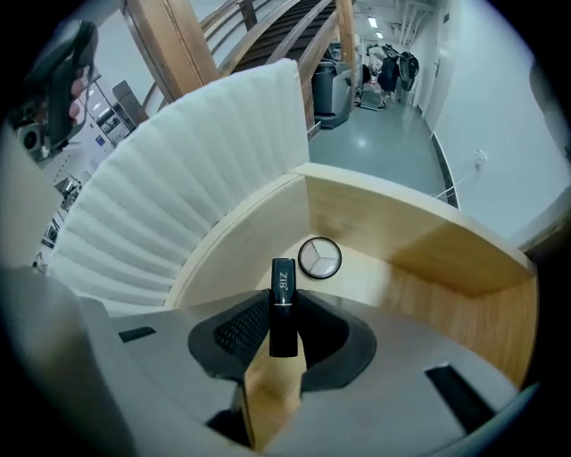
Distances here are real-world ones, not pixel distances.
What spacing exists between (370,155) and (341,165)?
285mm

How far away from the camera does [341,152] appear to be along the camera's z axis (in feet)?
3.15

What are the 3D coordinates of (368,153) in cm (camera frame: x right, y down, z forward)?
(66.1, -57.9, 90.3)

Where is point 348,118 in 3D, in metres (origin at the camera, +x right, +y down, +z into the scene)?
(0.691, -1.175, 1.166)

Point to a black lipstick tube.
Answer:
[283,308]

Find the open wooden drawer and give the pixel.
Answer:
(428,260)

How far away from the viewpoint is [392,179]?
2.492ft

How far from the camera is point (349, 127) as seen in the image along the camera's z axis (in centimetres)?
109.1

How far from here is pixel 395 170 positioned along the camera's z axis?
0.78 metres

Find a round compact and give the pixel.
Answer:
[318,258]

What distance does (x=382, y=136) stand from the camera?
968 millimetres

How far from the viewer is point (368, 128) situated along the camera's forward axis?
3.435 feet

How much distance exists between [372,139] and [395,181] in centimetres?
51.7

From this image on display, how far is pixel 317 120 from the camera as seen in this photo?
1.16 metres

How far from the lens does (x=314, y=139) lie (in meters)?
1.09
